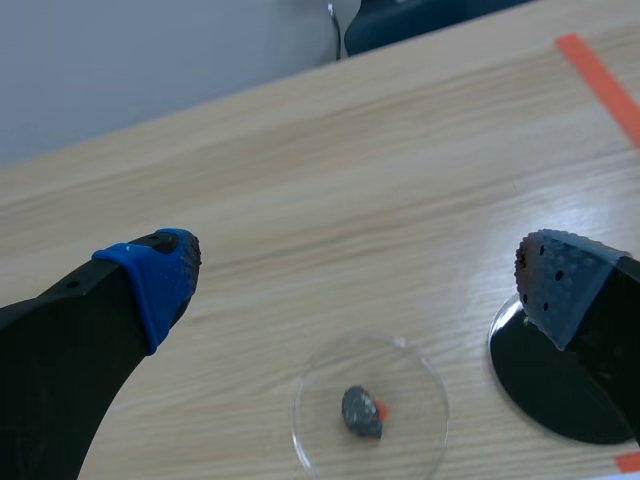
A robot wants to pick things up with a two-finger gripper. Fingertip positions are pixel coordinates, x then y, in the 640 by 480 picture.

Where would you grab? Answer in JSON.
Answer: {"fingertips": [[328, 414], [400, 412]]}

